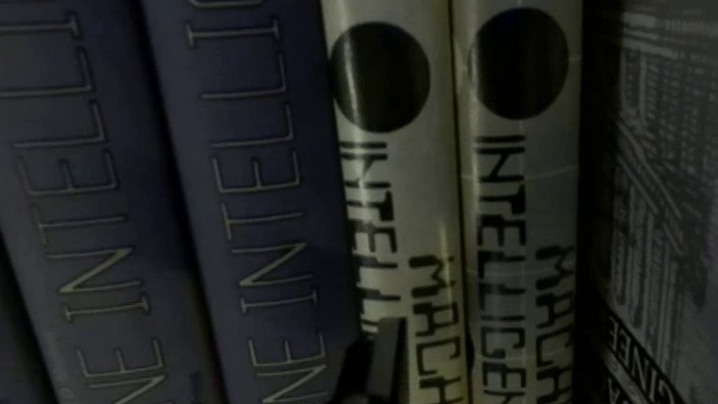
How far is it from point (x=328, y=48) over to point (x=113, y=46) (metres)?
0.043 m
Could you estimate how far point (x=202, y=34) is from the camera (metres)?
0.139 m
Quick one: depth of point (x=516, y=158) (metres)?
0.147 m
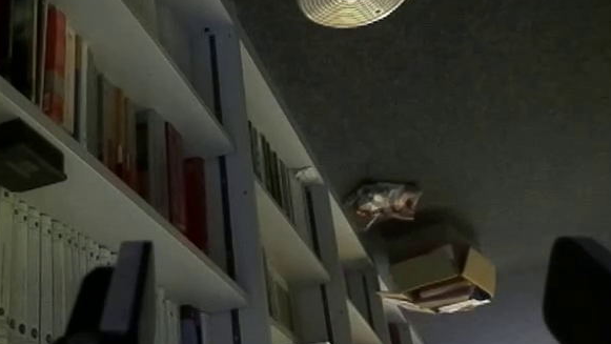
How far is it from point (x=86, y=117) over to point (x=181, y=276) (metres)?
0.357 m
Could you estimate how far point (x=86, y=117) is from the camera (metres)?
1.308 m
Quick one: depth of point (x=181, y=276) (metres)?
1.383 m
